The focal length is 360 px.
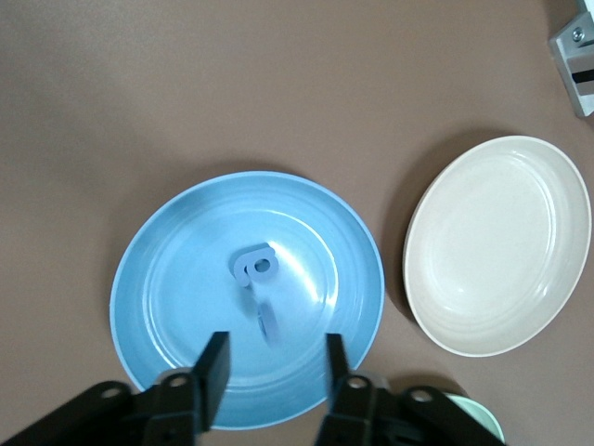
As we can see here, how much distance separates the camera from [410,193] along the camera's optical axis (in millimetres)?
301

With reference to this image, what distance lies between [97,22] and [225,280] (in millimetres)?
185

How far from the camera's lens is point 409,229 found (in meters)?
0.287

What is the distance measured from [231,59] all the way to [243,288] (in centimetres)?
16.3

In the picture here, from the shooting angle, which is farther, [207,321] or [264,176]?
[207,321]

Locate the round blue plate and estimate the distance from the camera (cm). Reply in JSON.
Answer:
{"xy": [177, 241], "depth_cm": 24.8}

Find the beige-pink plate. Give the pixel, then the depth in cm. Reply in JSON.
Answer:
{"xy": [501, 242], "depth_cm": 33.4}

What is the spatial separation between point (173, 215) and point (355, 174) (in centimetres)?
14.0

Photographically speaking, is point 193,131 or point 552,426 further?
point 552,426

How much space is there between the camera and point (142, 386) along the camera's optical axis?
244mm

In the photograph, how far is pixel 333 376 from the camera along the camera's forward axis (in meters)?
0.125

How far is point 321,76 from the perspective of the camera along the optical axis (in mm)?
261

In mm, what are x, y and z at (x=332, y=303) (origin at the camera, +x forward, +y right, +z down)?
(293, 27, 62)

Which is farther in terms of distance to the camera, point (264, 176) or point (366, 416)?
point (264, 176)

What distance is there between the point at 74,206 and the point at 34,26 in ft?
0.354

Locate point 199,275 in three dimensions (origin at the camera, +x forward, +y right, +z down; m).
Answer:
(0.260, -0.073, 0.035)

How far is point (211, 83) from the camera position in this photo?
0.795 feet

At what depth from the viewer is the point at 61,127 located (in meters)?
0.224

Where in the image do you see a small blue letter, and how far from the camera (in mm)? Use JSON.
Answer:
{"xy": [253, 266], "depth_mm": 264}

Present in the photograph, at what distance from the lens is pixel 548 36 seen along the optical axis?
0.307 meters
